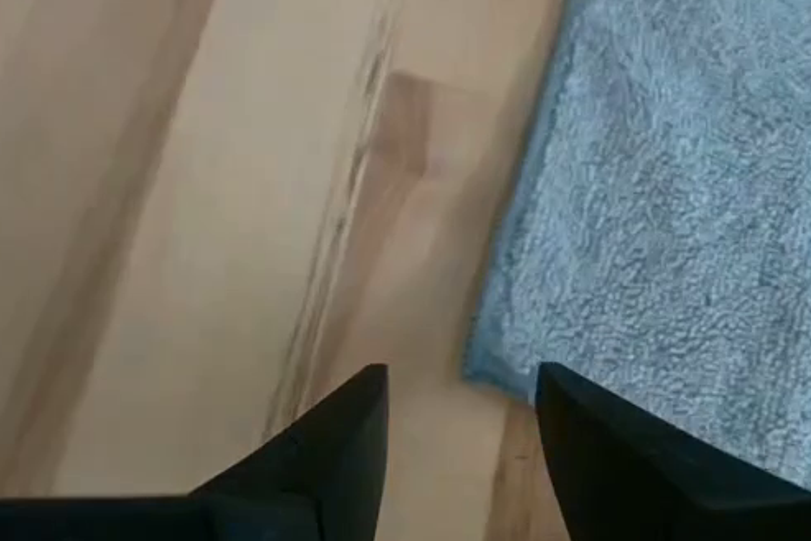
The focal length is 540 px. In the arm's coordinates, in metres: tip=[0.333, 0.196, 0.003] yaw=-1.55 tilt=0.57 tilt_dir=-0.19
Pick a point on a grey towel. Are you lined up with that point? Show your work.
Grey towel: pixel (714, 267)
Where the gripper would land: (457, 386)
Offset right in the image ~ 0.068 m
Offset up in the image ~ 0.030 m
Image right, in the arm's axes = (cos(yaw), sin(yaw)) = (cos(-1.55), sin(-1.55)) = (0.021, -1.000)
Image up, in the arm's axes = (-sin(yaw), cos(yaw)) = (1.000, 0.021)
Move = offset right * image right + offset up * image up = 0.068 * (0.021, -1.000) + 0.030 * (1.000, 0.021) = (0.031, -0.067) m
New position = tip + move = (0.333, 0.196) + (0.031, -0.067) = (0.364, 0.129) m
Length of the move = sqrt(0.031**2 + (-0.067)**2) = 0.074 m
Lined up (within 0.02 m)? 0.074 >= 0.02, so no
